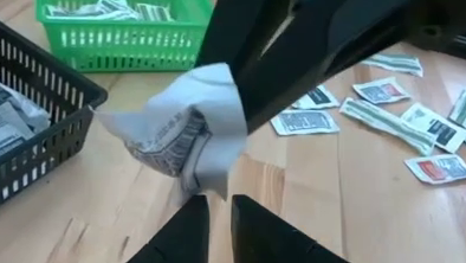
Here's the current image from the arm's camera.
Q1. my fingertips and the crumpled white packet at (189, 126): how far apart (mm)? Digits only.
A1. 35

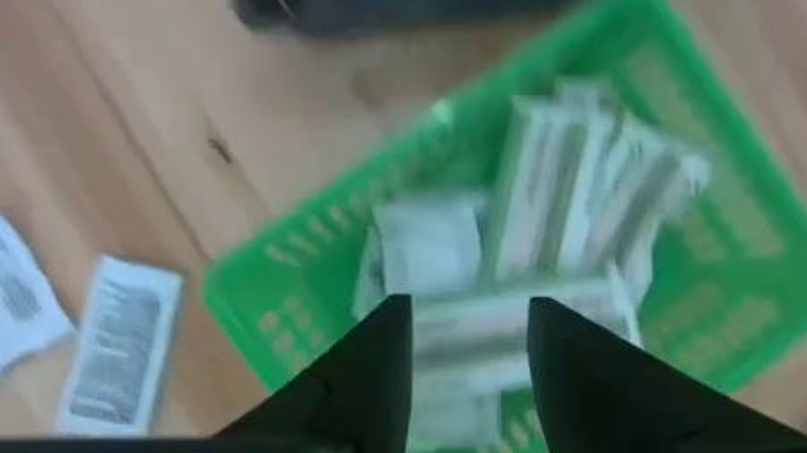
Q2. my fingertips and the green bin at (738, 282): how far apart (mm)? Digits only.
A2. 134

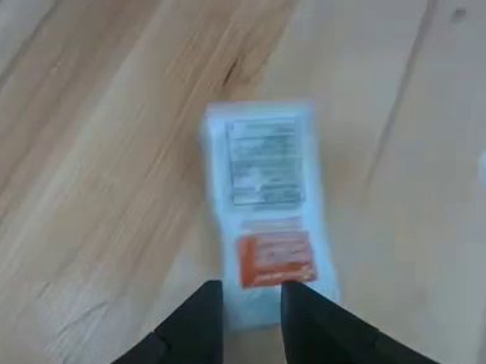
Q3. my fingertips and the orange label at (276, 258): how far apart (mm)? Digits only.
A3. 14

